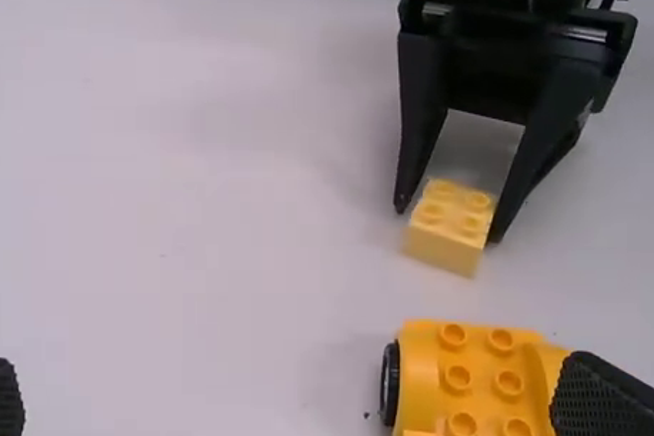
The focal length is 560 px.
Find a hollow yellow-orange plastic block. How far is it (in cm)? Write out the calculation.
Pixel: (453, 215)
Edge pixels: (436, 264), (463, 186)
Apparent size = √((463 - 436)² + (264 - 186)²) = 83 px
Real size ≈ 3.7 cm
Distance from the camera = focal length × real size / apparent size = 560 × 3.7 / 83 = 25.0 cm
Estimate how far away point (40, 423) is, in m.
0.188
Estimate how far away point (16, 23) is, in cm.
41.3
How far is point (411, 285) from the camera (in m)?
0.234
